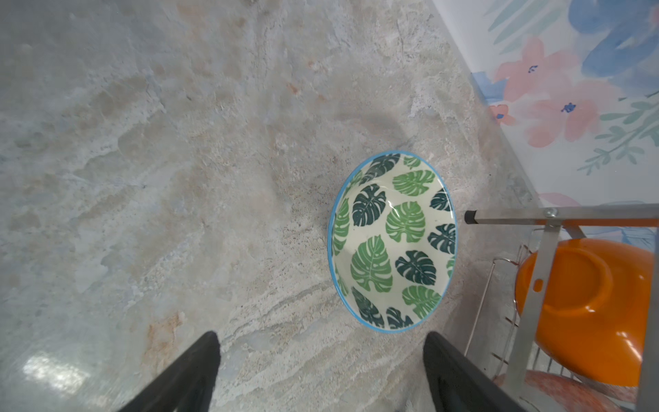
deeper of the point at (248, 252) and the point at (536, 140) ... The point at (536, 140).
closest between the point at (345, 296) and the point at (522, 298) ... The point at (345, 296).
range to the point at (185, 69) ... 6in.
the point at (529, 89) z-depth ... 12in.
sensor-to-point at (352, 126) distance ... 9in.
